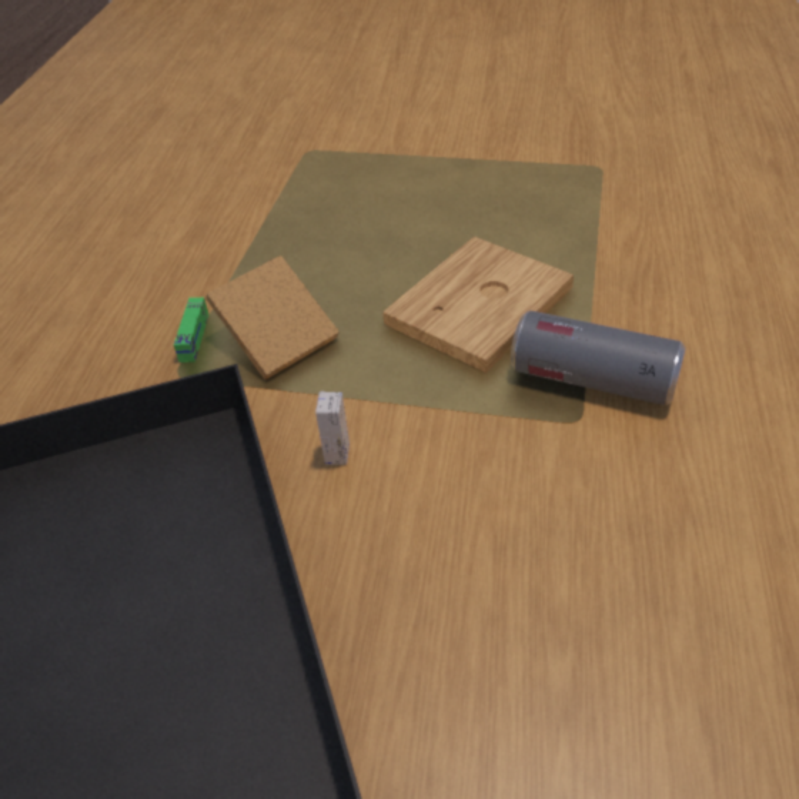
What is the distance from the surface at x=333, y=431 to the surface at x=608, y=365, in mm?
225
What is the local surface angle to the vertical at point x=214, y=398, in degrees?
0
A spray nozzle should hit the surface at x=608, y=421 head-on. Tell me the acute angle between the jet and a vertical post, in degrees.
0
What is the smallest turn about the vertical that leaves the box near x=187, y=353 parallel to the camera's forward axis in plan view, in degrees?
5
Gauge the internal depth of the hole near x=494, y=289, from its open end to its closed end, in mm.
6
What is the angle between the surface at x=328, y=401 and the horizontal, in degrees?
0
